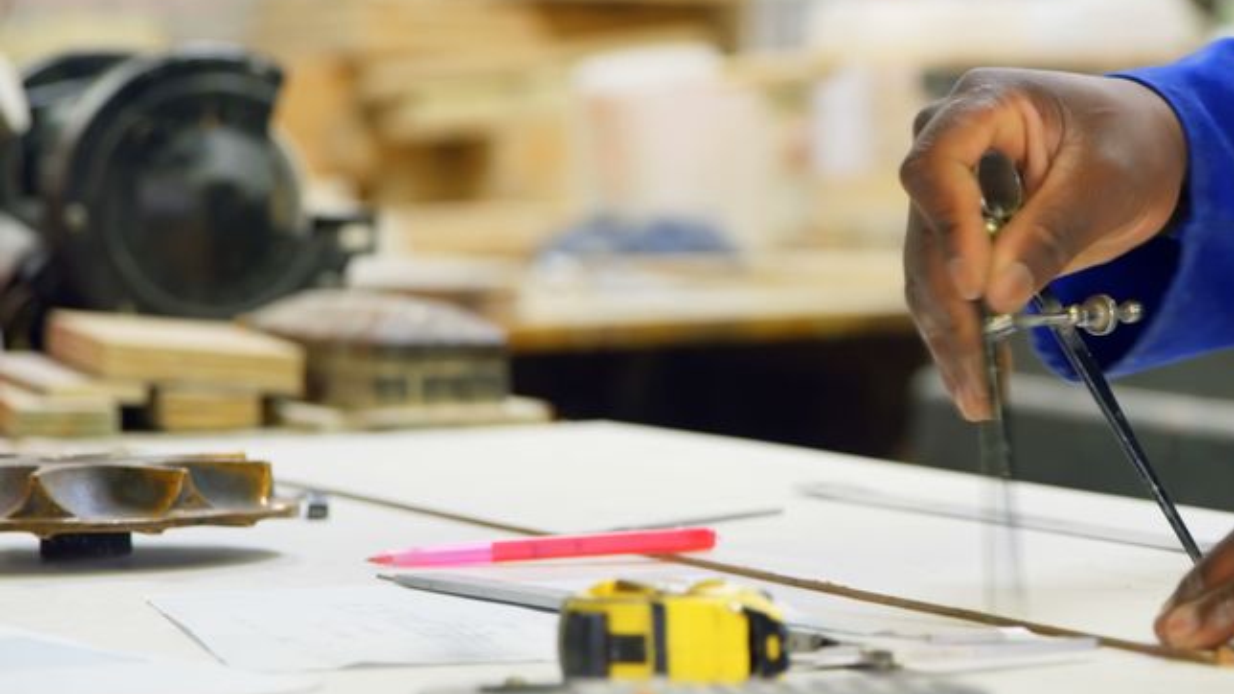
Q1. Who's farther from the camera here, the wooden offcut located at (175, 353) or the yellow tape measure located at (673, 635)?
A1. wooden offcut

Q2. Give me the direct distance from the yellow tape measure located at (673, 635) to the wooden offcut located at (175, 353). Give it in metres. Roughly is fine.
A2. 0.9

